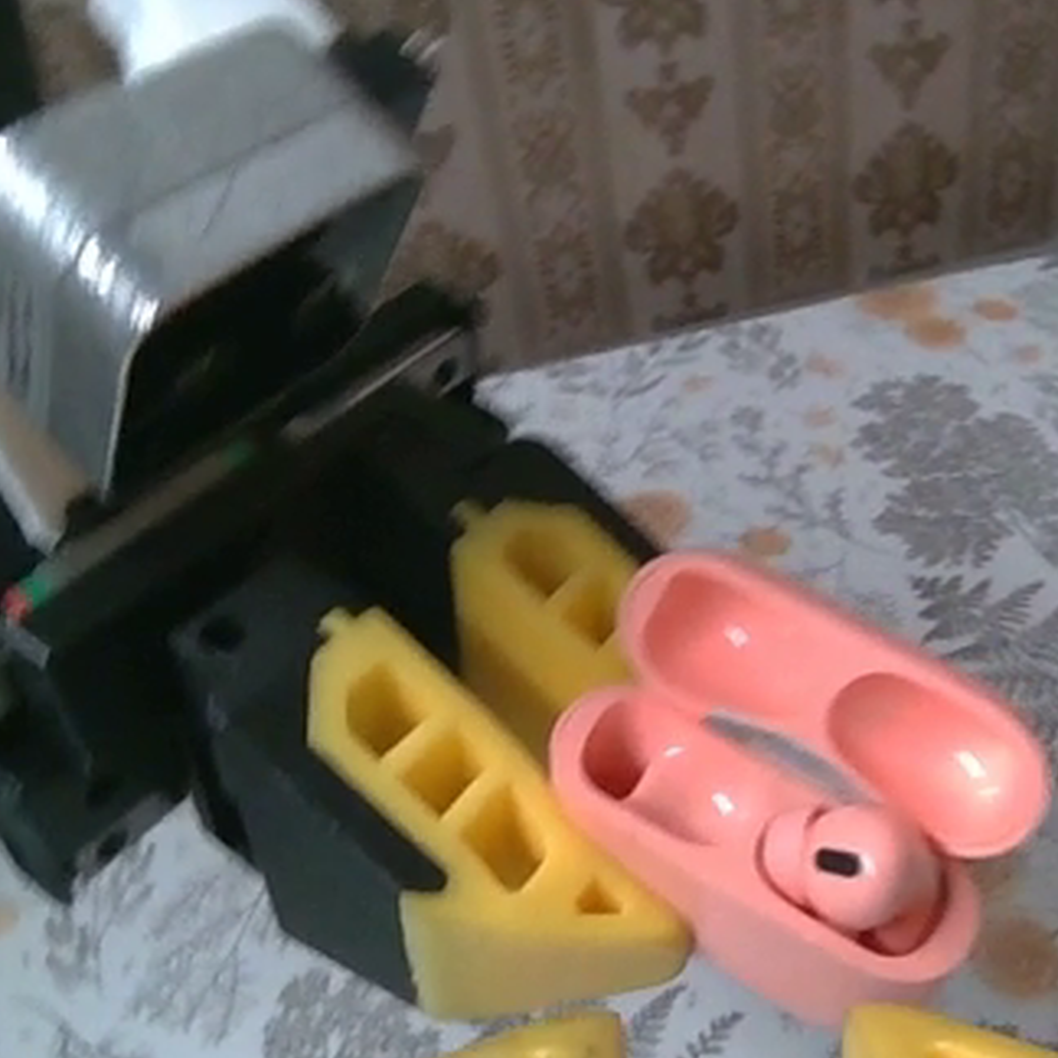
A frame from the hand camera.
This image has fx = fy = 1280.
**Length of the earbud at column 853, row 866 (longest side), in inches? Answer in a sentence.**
The true length of the earbud at column 853, row 866, not its pixel size, is 0.9 in.

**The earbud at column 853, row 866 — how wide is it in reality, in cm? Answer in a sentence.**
The span of the earbud at column 853, row 866 from edge to edge is 1.5 cm.

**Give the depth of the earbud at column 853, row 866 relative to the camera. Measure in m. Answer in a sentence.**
From the viewpoint of this photo, the earbud at column 853, row 866 is 0.153 m away.

